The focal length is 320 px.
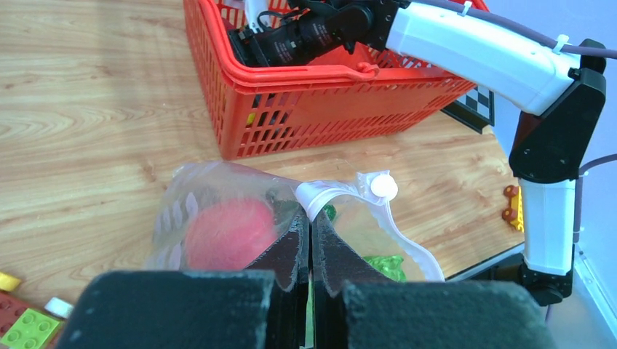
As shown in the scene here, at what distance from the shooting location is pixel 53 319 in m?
0.318

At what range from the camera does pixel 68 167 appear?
40.1 cm

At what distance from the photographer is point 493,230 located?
2.119 ft

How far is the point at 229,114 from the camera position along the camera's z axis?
350mm

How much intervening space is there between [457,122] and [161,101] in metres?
0.632

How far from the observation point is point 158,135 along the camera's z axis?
0.463m

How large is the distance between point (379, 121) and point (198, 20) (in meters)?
0.300

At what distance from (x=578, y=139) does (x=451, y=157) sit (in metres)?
0.375

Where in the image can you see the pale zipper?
(327, 193)

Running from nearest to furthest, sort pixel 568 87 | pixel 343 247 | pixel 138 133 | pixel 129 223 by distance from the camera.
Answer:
1. pixel 343 247
2. pixel 568 87
3. pixel 129 223
4. pixel 138 133

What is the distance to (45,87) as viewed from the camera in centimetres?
42.9

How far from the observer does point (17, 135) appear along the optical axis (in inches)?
15.54

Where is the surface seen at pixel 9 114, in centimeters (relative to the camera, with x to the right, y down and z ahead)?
(-39.3, -8.1, 40.0)

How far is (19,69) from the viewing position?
42.7 cm

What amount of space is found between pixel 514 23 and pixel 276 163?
359 millimetres

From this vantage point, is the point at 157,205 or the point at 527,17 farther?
the point at 527,17

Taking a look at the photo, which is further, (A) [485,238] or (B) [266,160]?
(A) [485,238]

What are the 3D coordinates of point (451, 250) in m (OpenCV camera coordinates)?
(0.256, 0.136, 0.583)
